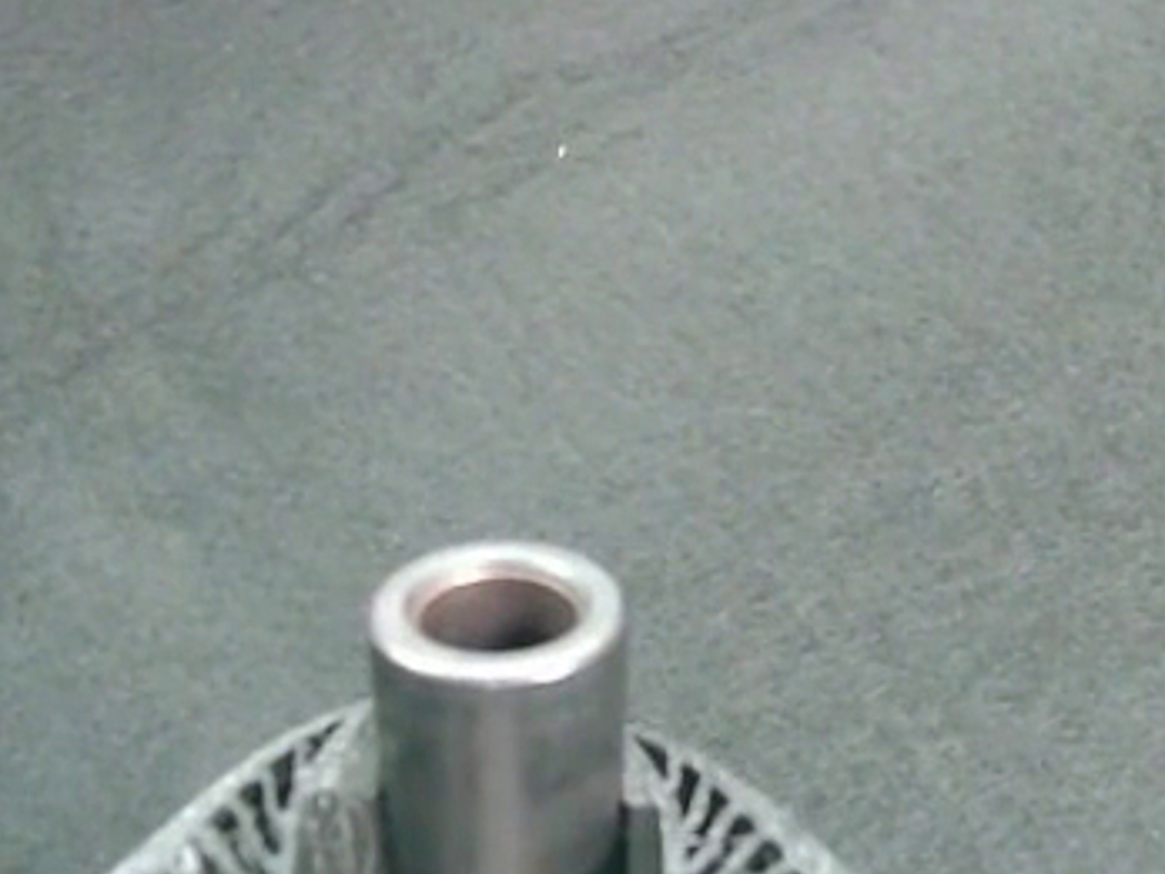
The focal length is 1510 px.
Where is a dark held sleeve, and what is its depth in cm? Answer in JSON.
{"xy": [500, 802], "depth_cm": 10.9}
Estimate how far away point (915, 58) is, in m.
0.26
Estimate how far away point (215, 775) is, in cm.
19.2
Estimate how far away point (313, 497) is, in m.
0.21
